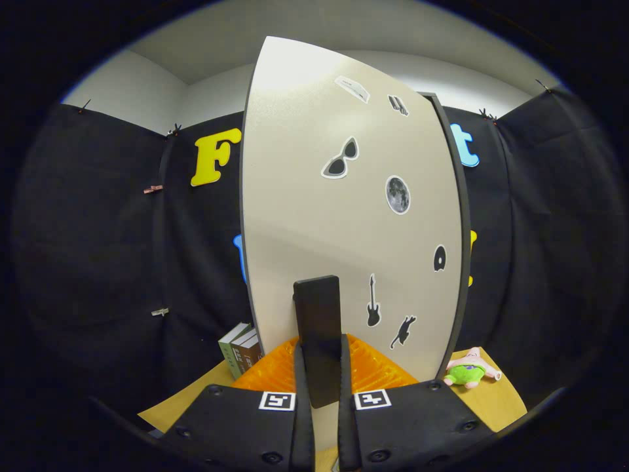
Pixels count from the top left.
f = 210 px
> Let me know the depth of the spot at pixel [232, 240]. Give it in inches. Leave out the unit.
27.4
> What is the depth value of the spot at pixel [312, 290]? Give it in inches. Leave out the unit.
4.9
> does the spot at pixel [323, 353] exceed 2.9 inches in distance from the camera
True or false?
True
